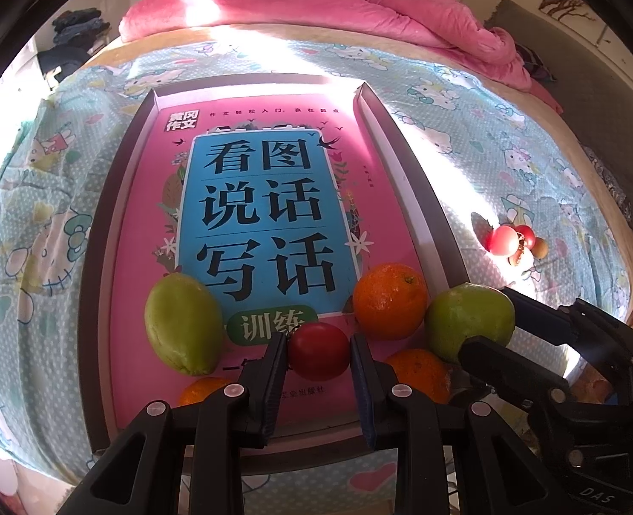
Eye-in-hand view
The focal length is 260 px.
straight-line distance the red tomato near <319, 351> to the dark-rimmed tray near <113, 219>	16.1 cm
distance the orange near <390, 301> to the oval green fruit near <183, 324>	9.6 cm
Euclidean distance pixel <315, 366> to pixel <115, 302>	12.8 cm
